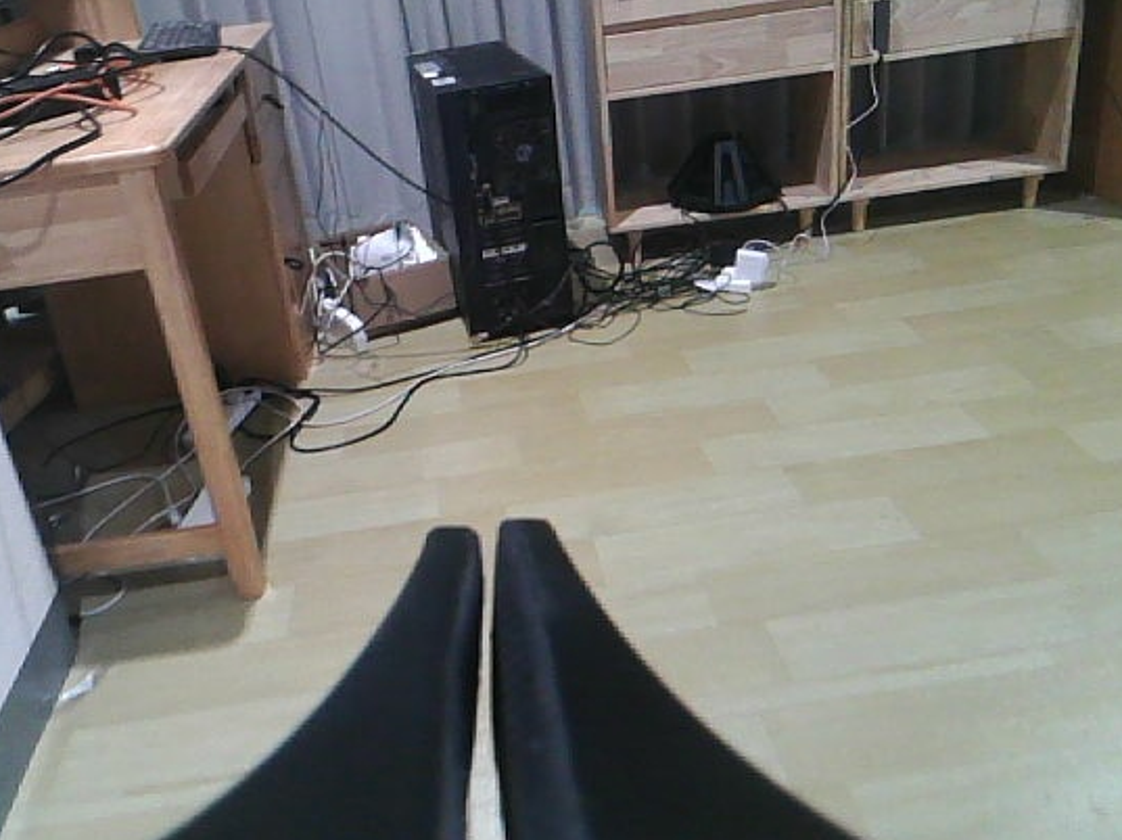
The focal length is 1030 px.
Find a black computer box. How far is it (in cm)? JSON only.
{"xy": [481, 97], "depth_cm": 215.5}
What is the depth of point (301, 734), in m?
0.077
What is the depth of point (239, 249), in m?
2.194
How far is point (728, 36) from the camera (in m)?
2.456
